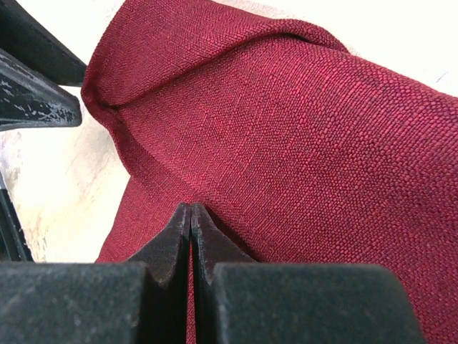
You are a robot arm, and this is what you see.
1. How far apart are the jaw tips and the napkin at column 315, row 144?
69 millimeters
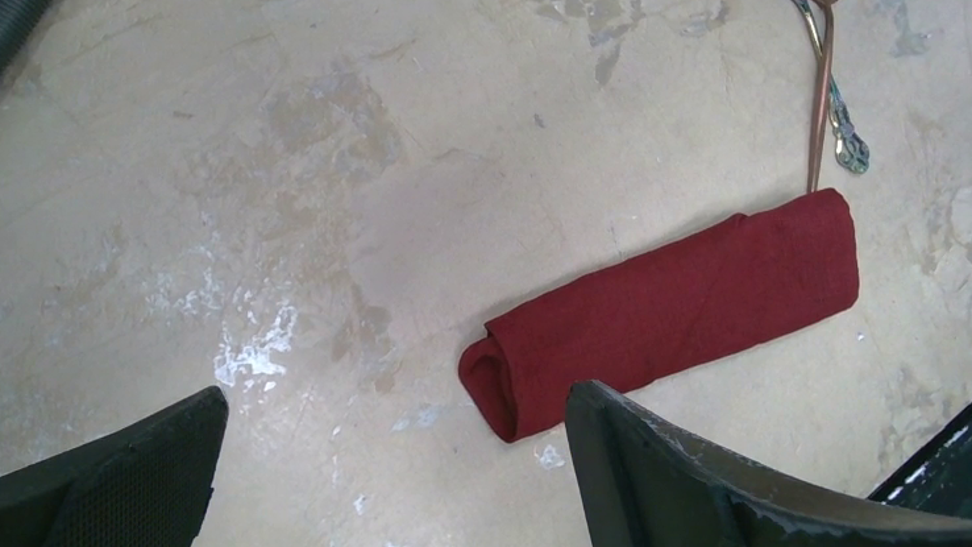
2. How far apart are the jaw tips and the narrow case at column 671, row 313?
279 millimeters
